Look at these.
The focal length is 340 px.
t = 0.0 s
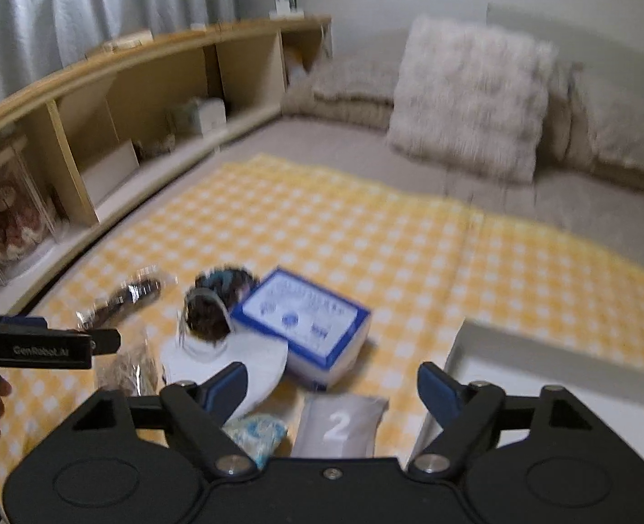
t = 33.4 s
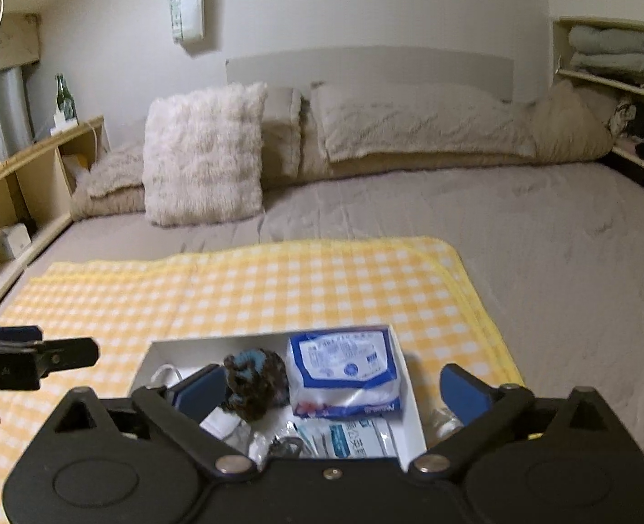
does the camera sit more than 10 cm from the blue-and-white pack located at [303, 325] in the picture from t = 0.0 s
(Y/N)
Y
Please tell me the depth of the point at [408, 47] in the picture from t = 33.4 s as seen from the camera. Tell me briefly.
Maybe 107.3 cm.
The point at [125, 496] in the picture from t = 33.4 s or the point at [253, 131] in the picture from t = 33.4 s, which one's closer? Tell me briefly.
The point at [125, 496] in the picture from t = 33.4 s is in front.
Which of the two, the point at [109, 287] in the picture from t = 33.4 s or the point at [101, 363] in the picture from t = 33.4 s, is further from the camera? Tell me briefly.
The farther one is the point at [109, 287] in the picture from t = 33.4 s.
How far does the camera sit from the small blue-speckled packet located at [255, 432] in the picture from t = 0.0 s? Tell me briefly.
It's 24.0 cm away.
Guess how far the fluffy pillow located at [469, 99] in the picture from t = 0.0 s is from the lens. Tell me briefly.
Somewhere near 59.7 cm.
